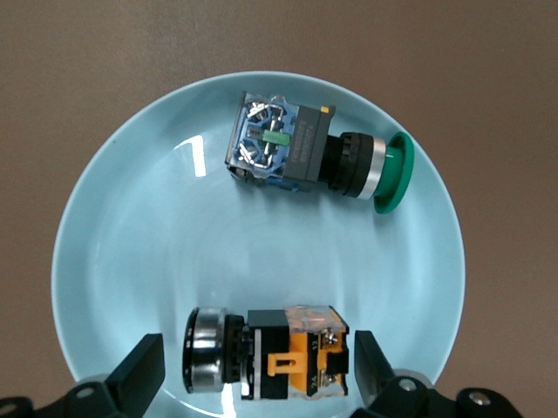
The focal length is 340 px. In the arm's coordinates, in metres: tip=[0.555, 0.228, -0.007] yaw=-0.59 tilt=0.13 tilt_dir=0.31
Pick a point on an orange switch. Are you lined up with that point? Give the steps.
Orange switch: at (267, 353)
Spot straight below the gripper: (260, 340)
Error right in the image ≈ 0.002 m
Error up in the image ≈ 0.005 m (measured parallel to the ground, though from here the point appears below the landing spot)
Image right, in the arm's axes = (cos(yaw), sin(yaw)) = (cos(-0.59), sin(-0.59)) = (0.831, -0.556)
Image up, in the arm's axes = (-sin(yaw), cos(yaw)) = (0.556, 0.831)
Move = error right × image right + error up × image up = 0.002 × (0.831, -0.556) + 0.005 × (0.556, 0.831) = (0.004, 0.003) m
New position = tip + move = (0.555, 0.228) + (0.004, 0.003) = (0.559, 0.231) m
Distance to move = √(0.004² + 0.003²) = 0.005 m
Lined up (within 0.02 m)? 0.005 < 0.02, so yes
